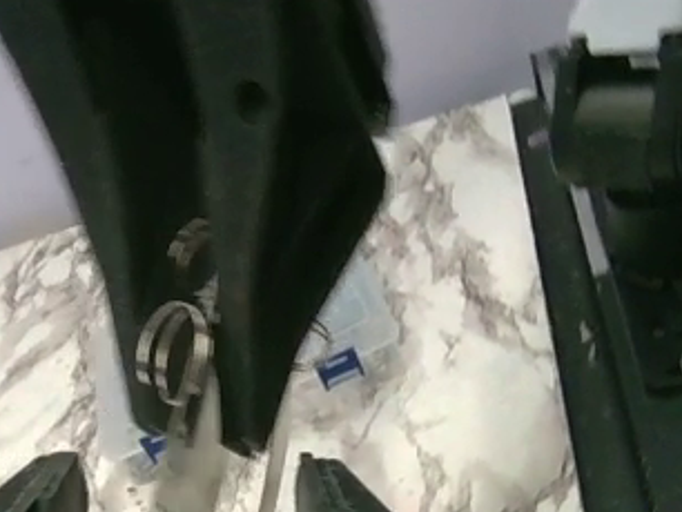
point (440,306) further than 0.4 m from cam yes
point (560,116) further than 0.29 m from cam yes
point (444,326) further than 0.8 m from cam no
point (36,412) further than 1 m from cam no
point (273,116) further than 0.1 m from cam yes
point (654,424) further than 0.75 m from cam no
